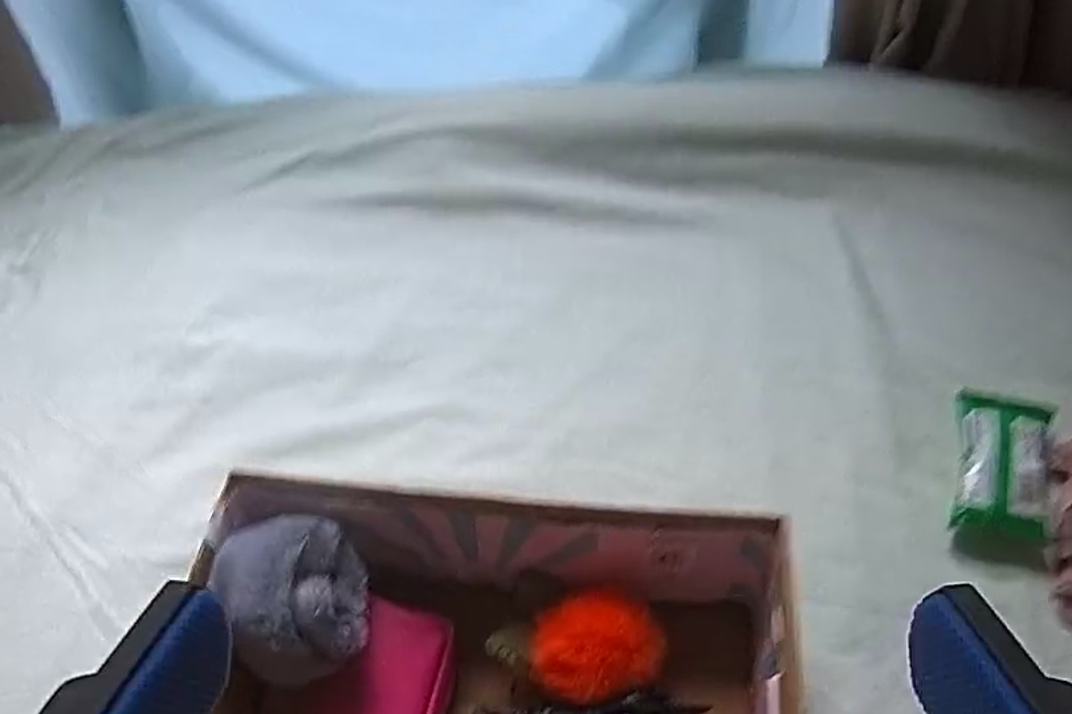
Prompt: Which way, right or left, should you tell someone standing behind the camera and facing the same way to turn so the dark grey sock ball is straight ahead?
Response: left

Prompt: If x were measured leftward from the right edge, which of the dark grey sock ball and the image centre would have the higher x, the object or the centre?
Response: the object

